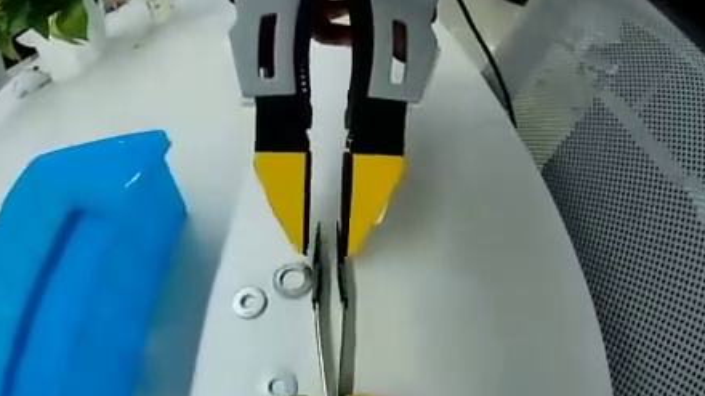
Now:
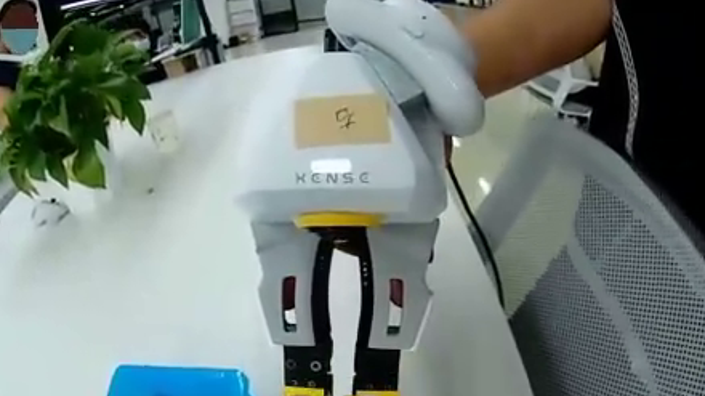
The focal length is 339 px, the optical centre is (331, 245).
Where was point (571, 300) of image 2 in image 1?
[606, 151]
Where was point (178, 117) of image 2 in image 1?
out of view
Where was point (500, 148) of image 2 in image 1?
hidden
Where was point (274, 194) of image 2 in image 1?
moved
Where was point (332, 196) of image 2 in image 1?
moved
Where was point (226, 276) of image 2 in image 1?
[193, 95]
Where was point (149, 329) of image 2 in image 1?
hidden
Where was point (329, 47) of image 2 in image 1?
out of view
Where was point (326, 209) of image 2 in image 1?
moved
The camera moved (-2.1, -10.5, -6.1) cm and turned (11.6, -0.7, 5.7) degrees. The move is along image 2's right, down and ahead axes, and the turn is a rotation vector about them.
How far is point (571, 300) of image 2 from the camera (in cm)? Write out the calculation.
In image 1: (606, 151)
Lens distortion: too large to triangulate
Depth by eye ≈ 26.0 cm
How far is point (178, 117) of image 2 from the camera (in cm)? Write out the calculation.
In image 1: out of view, so can't triangulate
Depth by eye ≈ 84.8 cm
